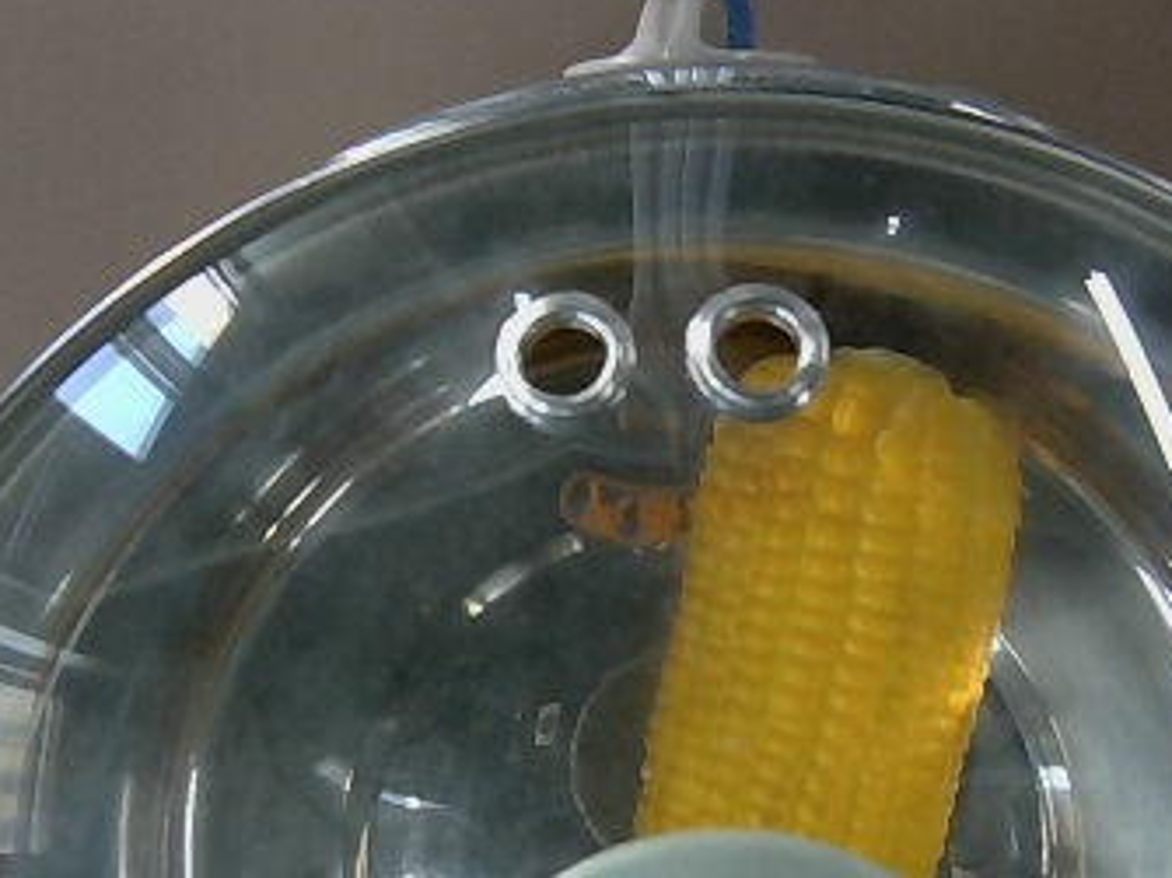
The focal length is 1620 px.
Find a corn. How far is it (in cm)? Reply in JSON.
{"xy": [858, 519], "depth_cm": 23.6}
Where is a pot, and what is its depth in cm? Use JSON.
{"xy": [222, 799], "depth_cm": 26.7}
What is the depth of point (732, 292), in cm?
21.9
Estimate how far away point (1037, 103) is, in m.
0.323
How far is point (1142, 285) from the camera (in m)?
0.202
